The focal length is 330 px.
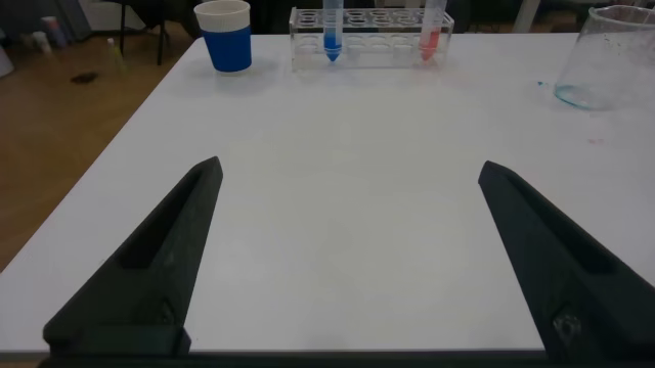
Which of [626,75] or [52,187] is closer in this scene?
[626,75]

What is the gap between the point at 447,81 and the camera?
0.49 m

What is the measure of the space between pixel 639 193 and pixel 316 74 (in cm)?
40.6

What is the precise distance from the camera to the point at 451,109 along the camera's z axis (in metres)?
0.43

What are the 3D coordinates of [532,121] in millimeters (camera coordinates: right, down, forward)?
(262, -77, 407)

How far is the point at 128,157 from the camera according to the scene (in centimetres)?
36.2

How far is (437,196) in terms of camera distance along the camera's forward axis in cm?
31.5

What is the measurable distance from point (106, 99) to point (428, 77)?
2057mm

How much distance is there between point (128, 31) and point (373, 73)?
3003mm

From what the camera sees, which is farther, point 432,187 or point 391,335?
point 432,187

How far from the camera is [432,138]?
0.38 meters

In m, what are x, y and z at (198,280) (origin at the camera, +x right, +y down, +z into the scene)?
(-0.095, 0.075, 0.253)

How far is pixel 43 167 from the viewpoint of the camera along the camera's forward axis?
1482mm

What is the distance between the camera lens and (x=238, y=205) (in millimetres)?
308

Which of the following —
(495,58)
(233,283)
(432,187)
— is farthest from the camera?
(495,58)

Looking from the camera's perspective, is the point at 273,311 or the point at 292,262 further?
the point at 292,262

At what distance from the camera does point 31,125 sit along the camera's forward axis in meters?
1.74

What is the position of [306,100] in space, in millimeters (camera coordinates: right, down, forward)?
(-20, -111, 447)

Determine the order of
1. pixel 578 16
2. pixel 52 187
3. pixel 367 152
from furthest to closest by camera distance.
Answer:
pixel 578 16 > pixel 52 187 > pixel 367 152

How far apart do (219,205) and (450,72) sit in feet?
1.33

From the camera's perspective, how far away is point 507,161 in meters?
0.35

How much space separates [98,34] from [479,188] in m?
3.42

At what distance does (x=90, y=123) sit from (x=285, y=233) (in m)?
1.93
